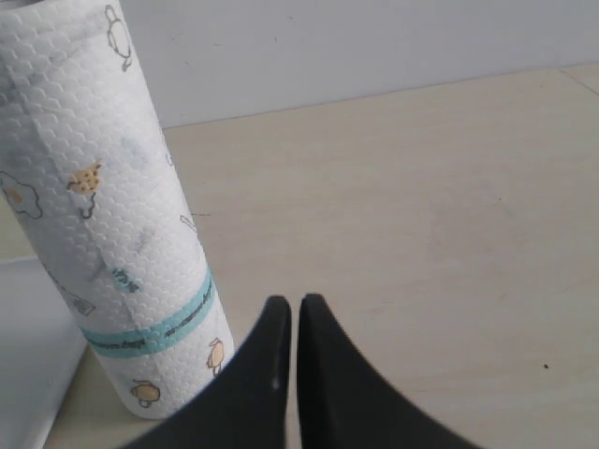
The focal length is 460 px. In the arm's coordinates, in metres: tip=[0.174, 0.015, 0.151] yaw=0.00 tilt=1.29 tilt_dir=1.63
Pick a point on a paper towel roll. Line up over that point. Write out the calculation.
Paper towel roll: pixel (90, 184)
Spot straight below the gripper: below the image
Error right in the image: about -0.095 m
Error up in the image: about 0.097 m
Image right, in the arm's axes = (cos(yaw), sin(yaw)) = (cos(0.00), sin(0.00)) = (1.000, 0.000)
Image up, in the arm's axes = (-sin(yaw), cos(yaw)) = (0.000, 1.000)
Move = error right * image right + error up * image up = -0.095 * (1.000, 0.000) + 0.097 * (0.000, 1.000) = (-0.095, 0.097) m
Goal = tip + move = (0.174, 0.015) + (-0.095, 0.097) = (0.079, 0.112) m
Distance to move = sqrt((-0.095)^2 + 0.097^2) = 0.136 m
Lined up before moving (within 0.02 m)? 0.136 >= 0.02, so no
